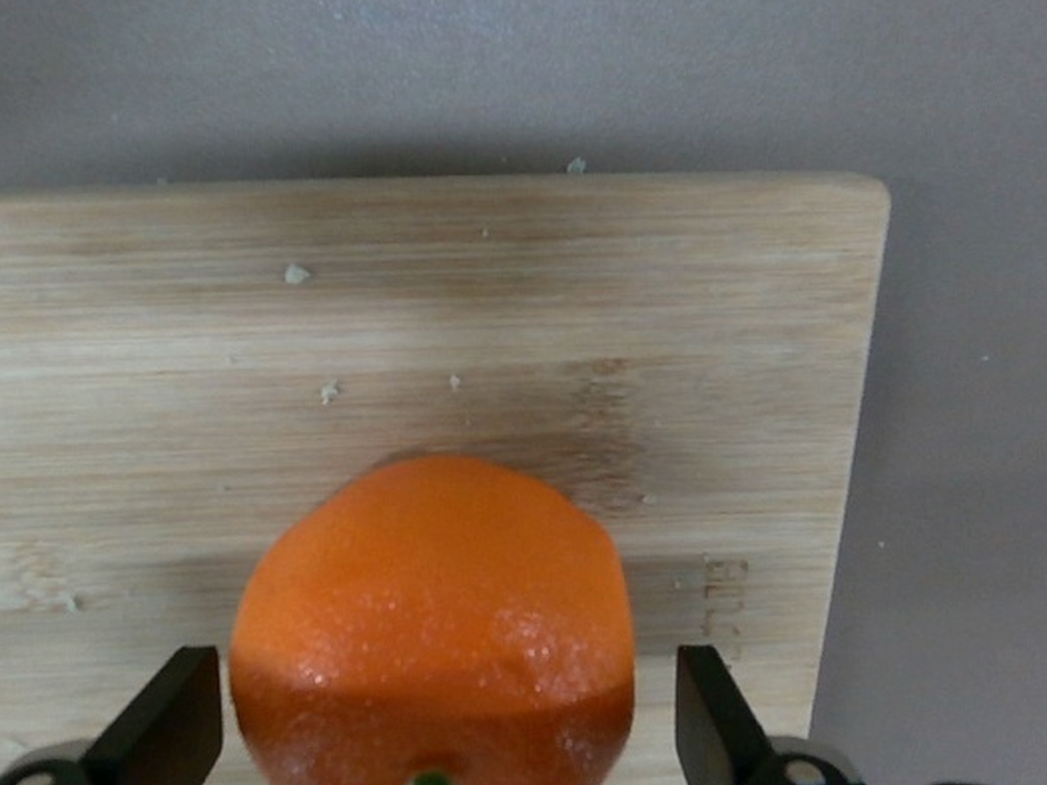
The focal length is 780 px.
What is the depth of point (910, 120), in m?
0.16
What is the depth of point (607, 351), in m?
0.15
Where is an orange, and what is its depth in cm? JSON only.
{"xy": [433, 642], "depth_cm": 11.5}
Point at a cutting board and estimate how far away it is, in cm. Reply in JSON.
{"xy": [114, 387], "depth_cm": 15.3}
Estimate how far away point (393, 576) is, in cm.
12.0
